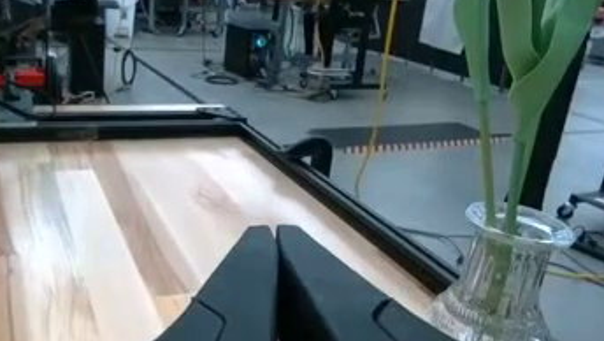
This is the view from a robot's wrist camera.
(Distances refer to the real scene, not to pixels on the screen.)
Q: Measure how far the point at (x=46, y=0) and the point at (x=258, y=32) are from each other. Roughly is fine.
A: The 3D distance between the point at (x=46, y=0) and the point at (x=258, y=32) comes to 17 feet.
Q: distance camera the point at (x=246, y=32)
Roughly is fine.
A: The point at (x=246, y=32) lies at roughly 18 feet from the camera.
Q: What's the distance to the point at (x=301, y=106) from the camera position? Roughly is fine.
A: The point at (x=301, y=106) appears at a camera distance of 16 feet.
Q: Estimate the real-world distance between the point at (x=241, y=329) and the point at (x=179, y=50). Roughly is fine.
A: The straight-line distance between the point at (x=241, y=329) and the point at (x=179, y=50) is 20 feet.
Q: What is the depth value of the point at (x=179, y=50)? Roughly is fine.
A: Seen from the camera, the point at (x=179, y=50) lies at a depth of 20 feet.
Q: The point at (x=258, y=32) or the point at (x=46, y=0), farther from camera?
A: Between the point at (x=258, y=32) and the point at (x=46, y=0), the one lying at greater depth is the point at (x=258, y=32).
Q: How distant is the point at (x=301, y=106) from the point at (x=457, y=222)? Roughly is fine.
A: Going straight from the point at (x=457, y=222) to the point at (x=301, y=106) covers 7 feet.
Q: How far from the camera would you say the point at (x=457, y=222) is? Roughly is fine.
A: Along the camera's viewing axis, the point at (x=457, y=222) is 10 feet out.
